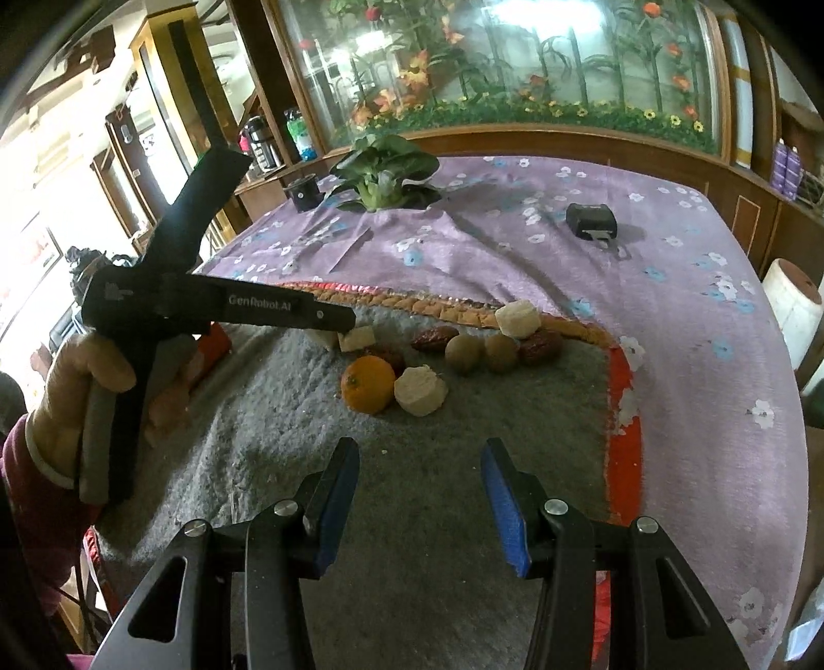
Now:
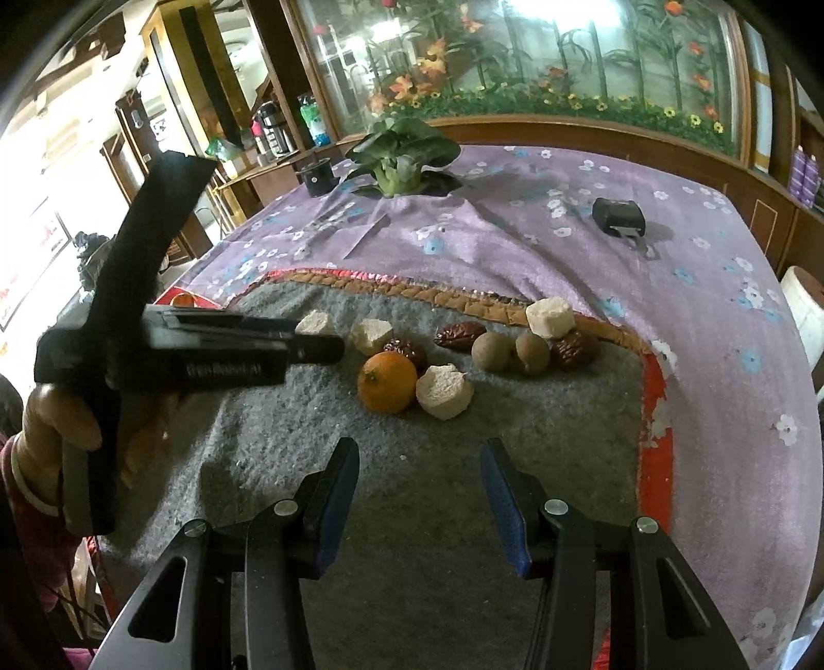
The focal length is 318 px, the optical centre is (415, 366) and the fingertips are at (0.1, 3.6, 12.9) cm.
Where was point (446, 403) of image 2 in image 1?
[422, 401]
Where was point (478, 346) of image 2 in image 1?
[451, 347]
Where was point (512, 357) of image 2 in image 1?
[482, 357]
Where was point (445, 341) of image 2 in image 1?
[421, 345]
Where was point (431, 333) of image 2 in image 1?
[409, 338]
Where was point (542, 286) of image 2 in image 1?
[513, 291]
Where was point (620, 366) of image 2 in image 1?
[585, 361]
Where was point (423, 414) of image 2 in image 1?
[401, 411]
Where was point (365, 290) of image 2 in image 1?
[348, 301]
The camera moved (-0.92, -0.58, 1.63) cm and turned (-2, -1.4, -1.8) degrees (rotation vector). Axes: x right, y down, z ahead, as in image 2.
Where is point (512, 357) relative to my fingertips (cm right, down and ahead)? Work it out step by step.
In image 1: (482, 357)
Lens distortion: too large to triangulate
Estimated depth: about 16.6 cm
Right of the camera: about 5.2 cm
Down from the camera: about -0.4 cm
From the fingertips = (right, down, depth) - fingertips = (5.2, -0.4, 16.6) - (0.1, 3.6, 12.9) = (5.1, -4.0, 3.7) cm
Would the fingertips close on that exact spot? no
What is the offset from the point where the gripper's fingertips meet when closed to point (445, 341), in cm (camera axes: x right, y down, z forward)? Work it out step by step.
In image 1: (421, 345)
Lens distortion: too large to triangulate
Estimated depth: about 19.3 cm
Right of the camera = (x - centre x) * depth / focal length = (445 - 415) * 19.3 / 318 = 1.8 cm
Down from the camera = (y - centre y) * depth / focal length = (341 - 366) * 19.3 / 318 = -1.5 cm
From the fingertips = (right, down, depth) - fingertips = (1.8, -1.5, 19.3) - (0.1, 3.6, 12.9) = (1.7, -5.1, 6.4) cm
Would the fingertips close on that exact spot? no
